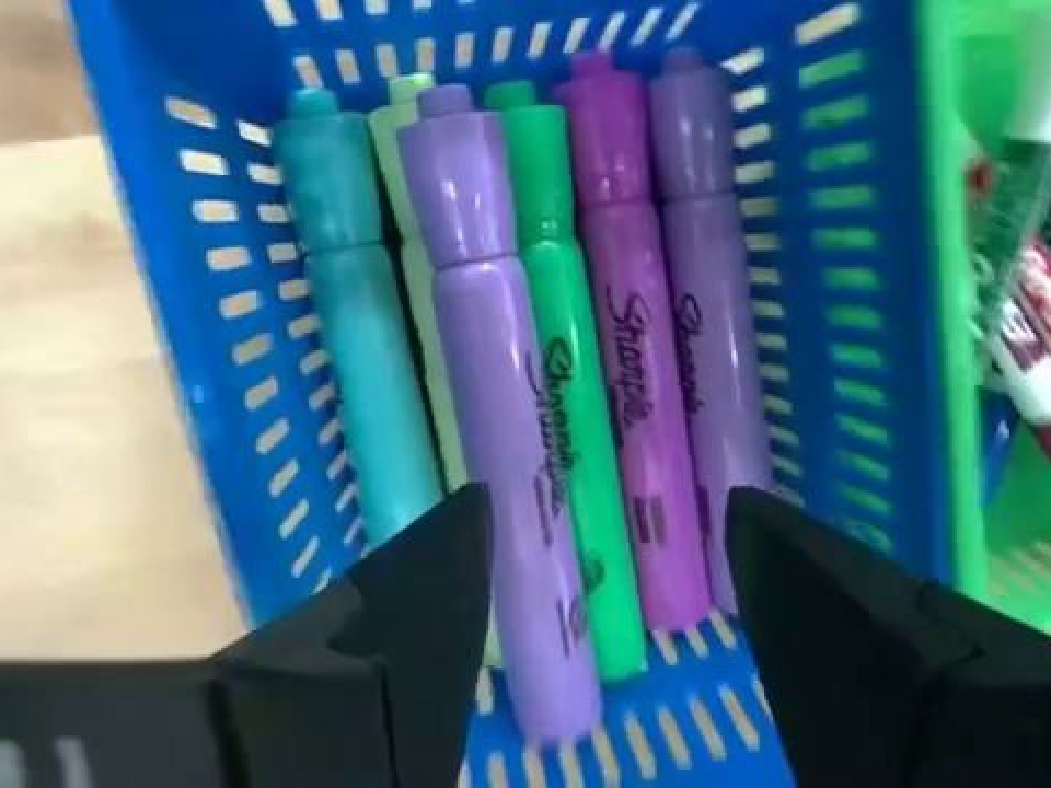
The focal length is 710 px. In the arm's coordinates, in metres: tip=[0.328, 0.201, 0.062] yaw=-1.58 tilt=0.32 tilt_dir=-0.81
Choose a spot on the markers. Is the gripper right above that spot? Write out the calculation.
Markers: at (576, 395)
Spot straight below the gripper: (571, 474)
Gap right in the picture ~ 0.001 m
Gap up in the picture ~ 0.016 m
Picture right, in the arm's axes = (cos(yaw), sin(yaw)) = (cos(-1.58), sin(-1.58)) = (-0.009, -1.000)
Picture up, in the arm's axes = (-sin(yaw), cos(yaw)) = (1.000, -0.009)
Move = gap right * picture right + gap up * picture up = 0.001 * (-0.009, -1.000) + 0.016 * (1.000, -0.009) = (0.016, -0.001) m
New position = tip + move = (0.328, 0.201) + (0.016, -0.001) = (0.344, 0.200) m
Length of the move = sqrt(0.016**2 + (-0.001)**2) = 0.016 m
Lined up (within 0.02 m)? 0.016 < 0.02, so yes
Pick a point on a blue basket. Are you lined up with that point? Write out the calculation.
Blue basket: at (182, 375)
Spot straight below the gripper: (571, 474)
Gap right in the picture ~ -0.061 m
Gap up in the picture ~ 0.025 m
Picture right, in the arm's axes = (cos(yaw), sin(yaw)) = (cos(-1.58), sin(-1.58)) = (-0.009, -1.000)
Picture up, in the arm's axes = (-sin(yaw), cos(yaw)) = (1.000, -0.009)
Move = gap right * picture right + gap up * picture up = -0.061 * (-0.009, -1.000) + 0.025 * (1.000, -0.009) = (0.026, 0.061) m
New position = tip + move = (0.328, 0.201) + (0.026, 0.061) = (0.354, 0.262) m
Length of the move = sqrt(0.026**2 + 0.061**2) = 0.066 m
Lined up (within 0.02 m)? 0.066 >= 0.02, so no
